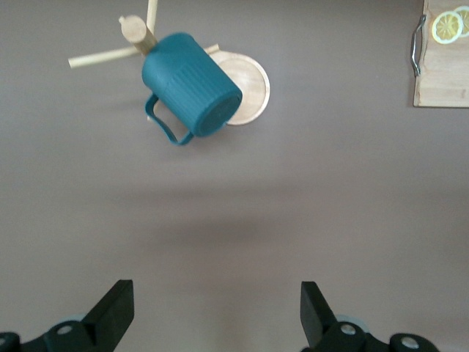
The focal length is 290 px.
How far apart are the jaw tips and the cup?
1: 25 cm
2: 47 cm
1
